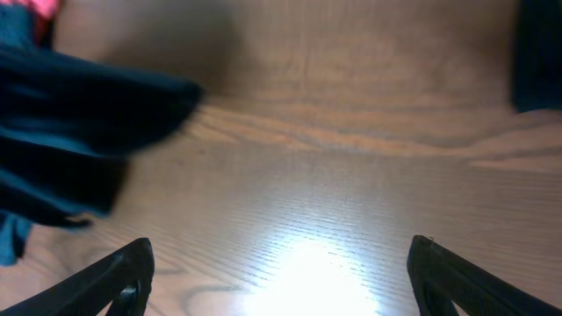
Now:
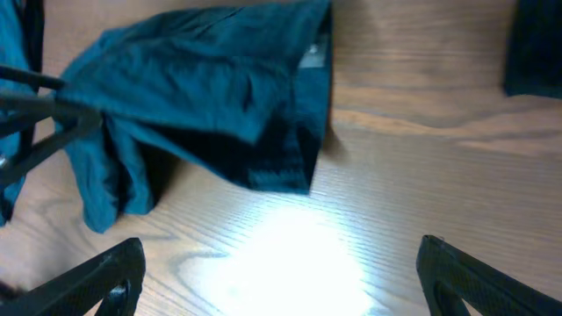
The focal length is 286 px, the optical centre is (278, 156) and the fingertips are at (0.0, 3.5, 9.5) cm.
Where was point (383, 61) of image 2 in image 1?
[383, 83]
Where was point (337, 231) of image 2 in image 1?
[349, 260]
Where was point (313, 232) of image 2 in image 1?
[324, 262]
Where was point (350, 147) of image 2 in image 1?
[356, 172]
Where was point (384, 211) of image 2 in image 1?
[396, 237]
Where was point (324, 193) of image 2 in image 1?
[333, 221]
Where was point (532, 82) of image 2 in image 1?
[543, 98]
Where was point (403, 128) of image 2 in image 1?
[410, 150]
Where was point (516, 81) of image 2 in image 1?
[527, 96]
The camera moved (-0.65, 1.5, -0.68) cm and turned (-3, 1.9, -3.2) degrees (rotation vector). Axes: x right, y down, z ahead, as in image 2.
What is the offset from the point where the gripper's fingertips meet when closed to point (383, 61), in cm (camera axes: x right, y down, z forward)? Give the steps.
In image 1: (383, 83)
Lens distortion: small
With the camera's turn undone = (383, 83) rotated by (3, -1.9, 3.2) degrees = (378, 74)
Disparity in y = 74 - 61 = 13 px
Pixels from centre = 74 - 156 = -82 px
Depth = (focal length * move down - pixels from centre * move ahead) / disparity = (286 * 1.5 - (-82) * (-0.68)) / 13 = (429 - 55.76) / 13 = 373.24 / 13 = 28.7 cm
Right of the camera: about 10.6 cm
Down from the camera: about -9.7 cm
From the fingertips = (right, down, depth) - fingertips = (10.6, -9.7, 28.7) - (0.0, 3.5, 9.5) = (10.6, -13.2, 19.2) cm
Between the fingers? no
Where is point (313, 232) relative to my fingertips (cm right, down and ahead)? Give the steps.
In image 1: (324, 262)
Lens distortion: small
With the camera's turn undone = (324, 262) rotated by (3, -1.9, 3.2) degrees = (308, 247)
Disparity in y = 247 - 232 = 15 px
Pixels from centre = 247 - 156 = 91 px
Depth = (focal length * move down - pixels from centre * move ahead) / disparity = (286 * 1.5 - 91 * (-0.68)) / 15 = (429 - (-61.88)) / 15 = 490.88 / 15 = 32.7 cm
Right of the camera = (x - centre x) * depth / focal length = (313 - 278) * 32.7 / 286 = 4.0 cm
Down from the camera = (y - centre y) * depth / focal length = (232 - 156) * 32.7 / 286 = 8.7 cm
From the fingertips = (right, down, depth) - fingertips = (4.0, 8.7, 32.7) - (0.0, 3.5, 9.5) = (4.0, 5.2, 23.2) cm
Between the fingers? no
